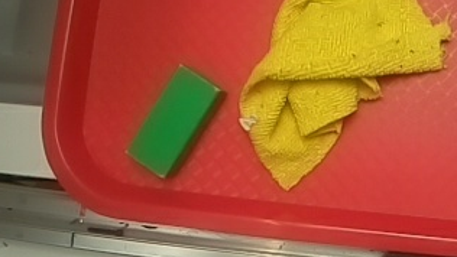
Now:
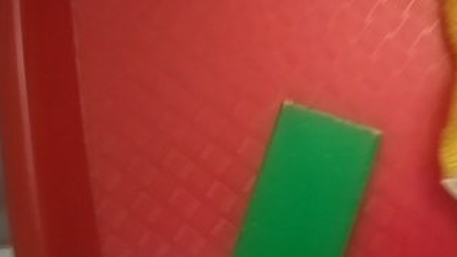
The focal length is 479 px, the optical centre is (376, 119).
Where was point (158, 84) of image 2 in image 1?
[131, 42]
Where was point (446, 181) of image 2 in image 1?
[240, 119]
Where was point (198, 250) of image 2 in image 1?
[128, 127]
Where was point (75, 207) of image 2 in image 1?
[77, 91]
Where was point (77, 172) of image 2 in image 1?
[82, 75]
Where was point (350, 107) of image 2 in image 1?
[217, 76]
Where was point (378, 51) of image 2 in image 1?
[237, 51]
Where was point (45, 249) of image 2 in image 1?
[57, 105]
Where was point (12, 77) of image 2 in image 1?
[63, 22]
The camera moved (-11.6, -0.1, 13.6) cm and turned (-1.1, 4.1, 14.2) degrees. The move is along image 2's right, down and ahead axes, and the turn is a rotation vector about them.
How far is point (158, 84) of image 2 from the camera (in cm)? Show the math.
In image 1: (131, 42)
Lens distortion: too large to triangulate
Depth ≈ 15.0 cm
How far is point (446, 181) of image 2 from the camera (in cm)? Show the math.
In image 1: (240, 119)
Lens distortion: small
Without the rotation = (240, 119) rotated by (1.1, -4.1, -14.2) degrees = (206, 148)
Disparity in x = 206 - 446 = -240 px
Pixels from centre = 206 - 376 = -170 px
Depth = (focal length × move right - pixels from centre × move ahead) / disparity = (479 × (-11.6) - (-170) × 13.6) / (-240) = (-5556.4 - (-2312)) / (-240) = -3244.4 / (-240) = 13.5 cm
